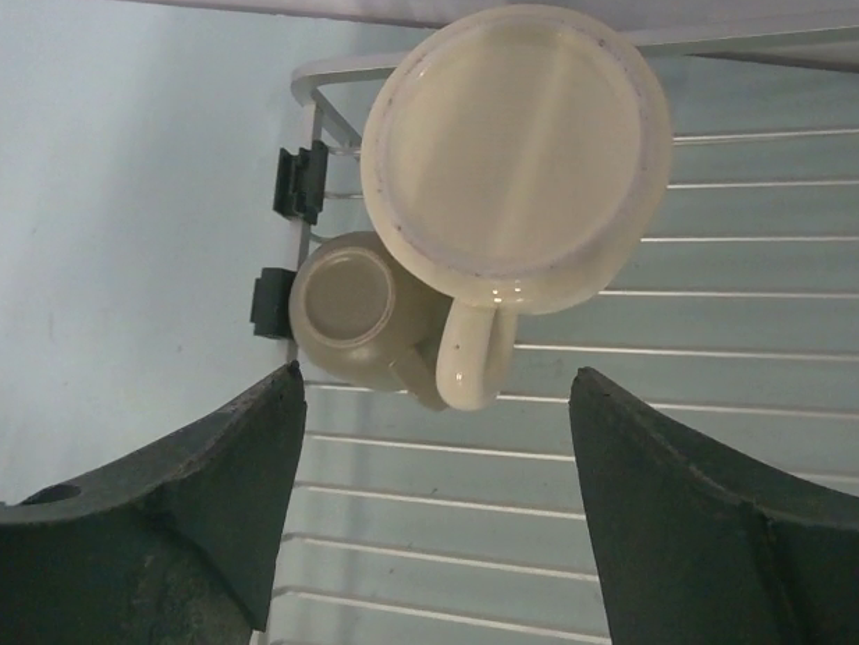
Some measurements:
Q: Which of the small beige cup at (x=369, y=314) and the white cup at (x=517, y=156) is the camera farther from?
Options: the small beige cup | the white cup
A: the small beige cup
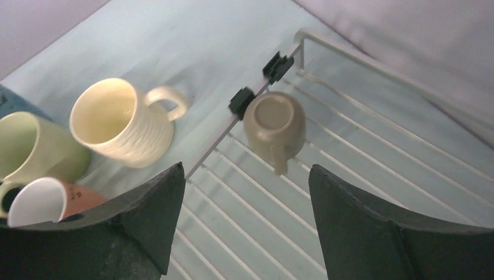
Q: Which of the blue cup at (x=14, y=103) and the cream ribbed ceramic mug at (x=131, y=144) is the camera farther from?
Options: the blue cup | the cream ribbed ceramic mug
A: the blue cup
